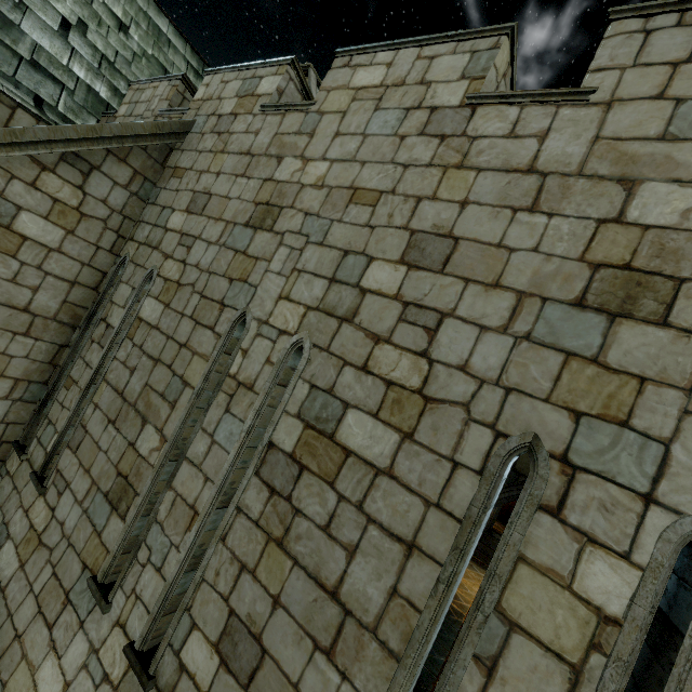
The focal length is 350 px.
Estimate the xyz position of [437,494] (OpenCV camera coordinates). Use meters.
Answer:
(0.69, 1.12, 2.62)

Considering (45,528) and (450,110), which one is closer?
(450,110)

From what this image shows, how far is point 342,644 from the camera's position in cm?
262

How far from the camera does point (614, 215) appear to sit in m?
2.61

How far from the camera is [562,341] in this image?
8.29ft

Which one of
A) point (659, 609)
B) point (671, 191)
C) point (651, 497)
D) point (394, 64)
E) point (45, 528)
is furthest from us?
point (45, 528)

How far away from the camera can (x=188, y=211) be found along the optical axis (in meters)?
5.38

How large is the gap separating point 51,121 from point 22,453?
6348mm

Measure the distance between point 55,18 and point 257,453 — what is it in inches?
441

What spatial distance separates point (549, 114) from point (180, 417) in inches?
193

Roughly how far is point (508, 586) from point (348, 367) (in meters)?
2.00

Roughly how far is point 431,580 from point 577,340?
2.01m

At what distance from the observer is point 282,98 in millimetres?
5352

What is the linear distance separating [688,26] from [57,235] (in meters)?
7.66

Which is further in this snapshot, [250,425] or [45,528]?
[45,528]

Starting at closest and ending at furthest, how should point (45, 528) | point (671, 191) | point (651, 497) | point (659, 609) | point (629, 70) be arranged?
point (651, 497), point (659, 609), point (671, 191), point (629, 70), point (45, 528)

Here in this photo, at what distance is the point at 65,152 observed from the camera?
509cm

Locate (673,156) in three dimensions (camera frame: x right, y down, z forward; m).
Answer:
(2.40, -1.39, 2.54)

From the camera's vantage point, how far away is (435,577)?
97.1 inches

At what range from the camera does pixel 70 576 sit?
13.7ft

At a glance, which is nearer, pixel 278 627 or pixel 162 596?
pixel 278 627

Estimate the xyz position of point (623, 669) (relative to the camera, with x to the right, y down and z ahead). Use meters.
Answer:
(1.55, 1.81, 1.93)

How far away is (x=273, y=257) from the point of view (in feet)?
13.8
